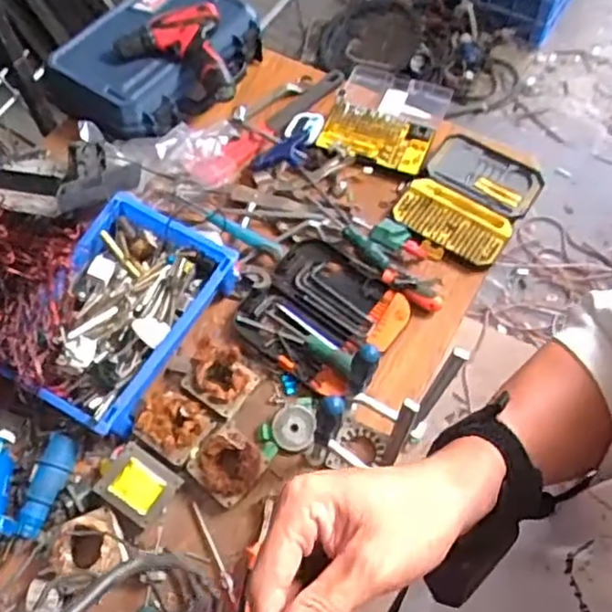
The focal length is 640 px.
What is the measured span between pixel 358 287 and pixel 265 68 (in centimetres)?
58.3

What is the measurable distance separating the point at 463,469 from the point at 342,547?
80 millimetres

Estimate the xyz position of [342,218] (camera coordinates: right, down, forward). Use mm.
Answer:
(62, -149, 1100)

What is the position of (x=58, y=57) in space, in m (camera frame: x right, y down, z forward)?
(-0.442, -0.445, 1.149)

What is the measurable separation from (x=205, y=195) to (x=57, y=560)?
601 mm

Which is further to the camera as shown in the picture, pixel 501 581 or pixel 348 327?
pixel 348 327

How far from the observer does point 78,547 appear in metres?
0.796

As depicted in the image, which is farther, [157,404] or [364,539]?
[157,404]

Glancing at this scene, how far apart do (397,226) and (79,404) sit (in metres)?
0.557

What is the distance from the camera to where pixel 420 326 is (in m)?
1.003

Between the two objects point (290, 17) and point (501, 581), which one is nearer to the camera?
point (501, 581)

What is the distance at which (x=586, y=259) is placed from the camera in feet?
6.677

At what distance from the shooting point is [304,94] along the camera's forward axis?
4.200ft

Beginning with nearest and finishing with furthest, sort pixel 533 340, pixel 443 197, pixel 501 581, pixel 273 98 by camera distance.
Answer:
pixel 501 581, pixel 443 197, pixel 273 98, pixel 533 340

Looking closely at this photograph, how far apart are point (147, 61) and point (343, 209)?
0.446 metres

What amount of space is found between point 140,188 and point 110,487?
51.4 cm

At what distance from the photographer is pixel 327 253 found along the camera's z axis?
1.035 m

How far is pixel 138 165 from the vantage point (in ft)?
3.533

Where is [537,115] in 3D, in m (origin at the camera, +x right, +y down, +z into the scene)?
(0.938, -0.772, 2.603)

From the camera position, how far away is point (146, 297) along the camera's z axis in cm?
92.4

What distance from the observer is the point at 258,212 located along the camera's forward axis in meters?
1.090

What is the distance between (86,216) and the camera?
104.6cm

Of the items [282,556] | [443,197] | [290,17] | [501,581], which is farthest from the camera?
[290,17]
